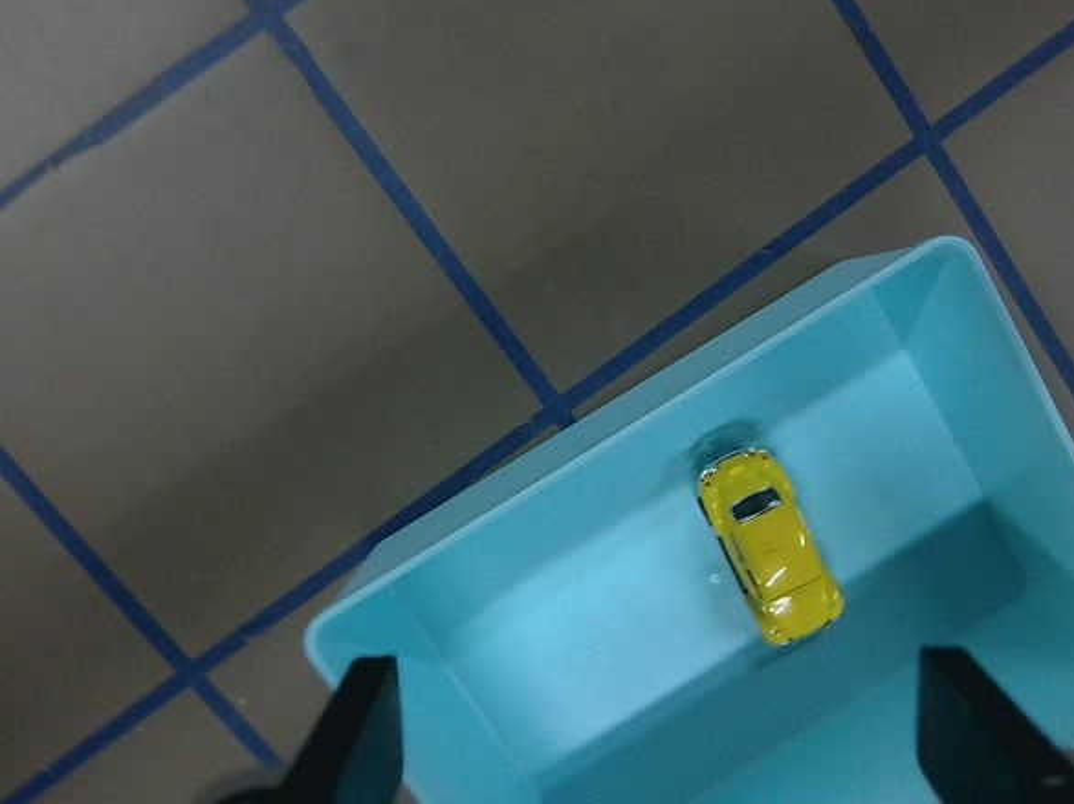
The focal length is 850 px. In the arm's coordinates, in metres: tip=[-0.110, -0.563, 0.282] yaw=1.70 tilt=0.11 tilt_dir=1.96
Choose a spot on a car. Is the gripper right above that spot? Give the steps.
Car: pixel (746, 500)
Going straight down, the gripper lands at: (571, 464)
Offset right in the image ~ 0.090 m
Offset up in the image ~ -0.035 m
Image right, in the arm's axes = (cos(yaw), sin(yaw)) = (cos(1.70), sin(1.70)) = (-0.129, 0.992)
Image up, in the arm's axes = (-sin(yaw), cos(yaw)) = (-0.992, -0.129)
Move = offset right * image right + offset up * image up = 0.090 * (-0.129, 0.992) + (-0.035) * (-0.992, -0.129) = (0.023, 0.094) m
New position = tip + move = (-0.110, -0.563) + (0.023, 0.094) = (-0.087, -0.469) m
Distance to move = sqrt(0.023**2 + 0.094**2) = 0.097 m
Lined up (within 0.02 m)? 0.097 >= 0.02, so no
